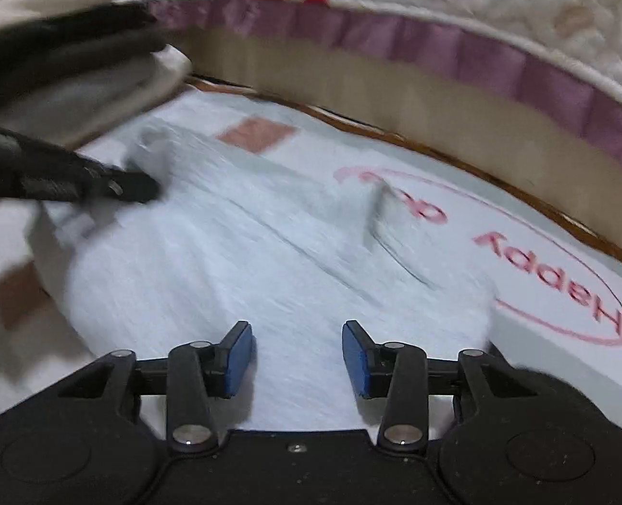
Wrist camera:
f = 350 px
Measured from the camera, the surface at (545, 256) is 23.9 cm away.
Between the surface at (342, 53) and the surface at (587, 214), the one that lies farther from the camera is the surface at (342, 53).
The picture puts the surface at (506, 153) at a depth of 28.5 cm.
